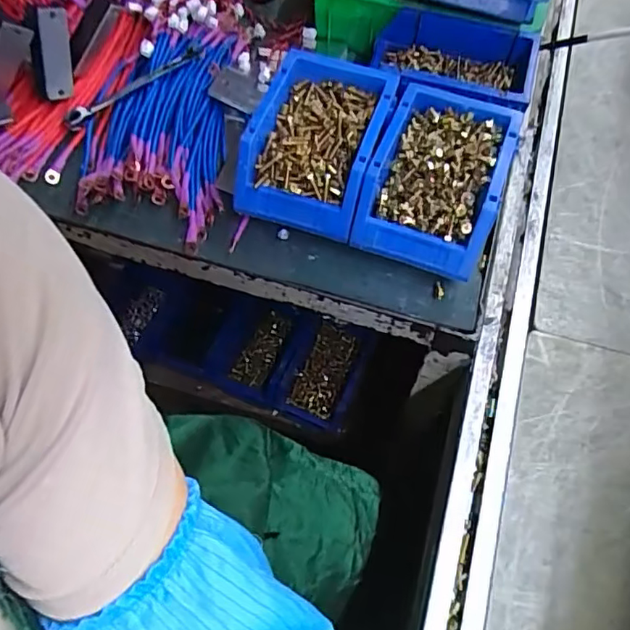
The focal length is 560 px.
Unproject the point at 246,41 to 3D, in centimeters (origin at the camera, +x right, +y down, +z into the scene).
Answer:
(-7.3, -29.2, 59.6)

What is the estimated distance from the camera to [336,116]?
1.614ft

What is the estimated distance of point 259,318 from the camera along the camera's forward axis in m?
0.886

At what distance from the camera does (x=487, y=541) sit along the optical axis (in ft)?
1.332

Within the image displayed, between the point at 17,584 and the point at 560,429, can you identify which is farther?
the point at 560,429

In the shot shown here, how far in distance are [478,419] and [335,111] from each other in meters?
0.293

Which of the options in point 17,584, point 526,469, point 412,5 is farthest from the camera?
point 412,5

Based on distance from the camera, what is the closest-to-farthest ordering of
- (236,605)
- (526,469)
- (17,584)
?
(17,584), (236,605), (526,469)

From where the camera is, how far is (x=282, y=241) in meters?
0.499

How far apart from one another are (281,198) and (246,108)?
136 millimetres

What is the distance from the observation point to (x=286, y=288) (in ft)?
1.598

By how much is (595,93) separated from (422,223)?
0.313 meters

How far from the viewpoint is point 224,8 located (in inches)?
24.08

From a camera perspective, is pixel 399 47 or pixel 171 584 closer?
pixel 171 584

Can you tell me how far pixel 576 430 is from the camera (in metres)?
0.439

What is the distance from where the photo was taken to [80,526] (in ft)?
0.664

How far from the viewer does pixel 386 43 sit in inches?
22.15

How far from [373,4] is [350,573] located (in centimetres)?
54.3

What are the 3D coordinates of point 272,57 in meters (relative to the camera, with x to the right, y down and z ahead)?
(-0.045, -0.277, 0.599)

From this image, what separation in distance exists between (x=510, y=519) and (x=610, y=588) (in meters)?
0.077

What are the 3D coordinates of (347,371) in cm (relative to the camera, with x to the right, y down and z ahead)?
(4.9, 8.3, 82.6)

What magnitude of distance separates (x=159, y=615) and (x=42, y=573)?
1.88 inches

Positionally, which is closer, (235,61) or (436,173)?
(436,173)
